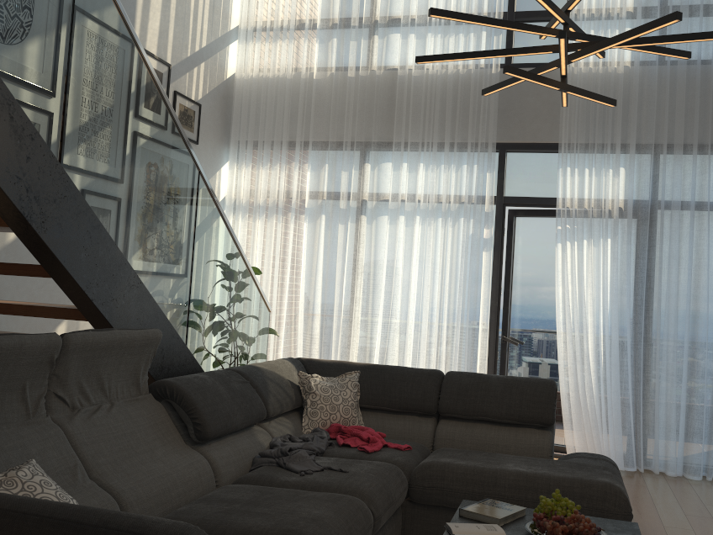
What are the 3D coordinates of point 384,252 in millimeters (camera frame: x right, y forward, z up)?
(235, 6197, 123)

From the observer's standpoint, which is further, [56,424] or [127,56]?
[127,56]

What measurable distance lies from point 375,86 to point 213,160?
151 cm

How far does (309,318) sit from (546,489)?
324 cm

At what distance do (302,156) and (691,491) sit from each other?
3875 mm

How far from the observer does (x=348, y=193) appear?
6316mm

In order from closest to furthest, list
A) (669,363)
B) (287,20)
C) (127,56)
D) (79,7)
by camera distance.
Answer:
(79,7) → (127,56) → (669,363) → (287,20)

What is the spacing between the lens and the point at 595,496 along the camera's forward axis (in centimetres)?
328

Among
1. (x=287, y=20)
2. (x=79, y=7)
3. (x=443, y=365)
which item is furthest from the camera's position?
(x=287, y=20)

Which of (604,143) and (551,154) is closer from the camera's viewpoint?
(604,143)

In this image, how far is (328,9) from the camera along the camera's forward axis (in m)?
6.28

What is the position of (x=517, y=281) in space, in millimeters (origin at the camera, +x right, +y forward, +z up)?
(1351, 6229, -116)

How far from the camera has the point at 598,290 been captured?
5.54 metres

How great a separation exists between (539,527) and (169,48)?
4421 mm

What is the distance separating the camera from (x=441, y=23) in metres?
6.03

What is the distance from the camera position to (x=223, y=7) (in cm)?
640

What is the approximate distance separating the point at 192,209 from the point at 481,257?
2.89 metres

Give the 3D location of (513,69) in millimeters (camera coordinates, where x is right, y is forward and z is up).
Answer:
(551, 2599, 696)

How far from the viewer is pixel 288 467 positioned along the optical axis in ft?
10.6

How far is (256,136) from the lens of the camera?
6469 millimetres

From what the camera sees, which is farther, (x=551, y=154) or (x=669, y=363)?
(x=551, y=154)

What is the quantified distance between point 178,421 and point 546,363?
3.72 metres

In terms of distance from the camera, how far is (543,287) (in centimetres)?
613
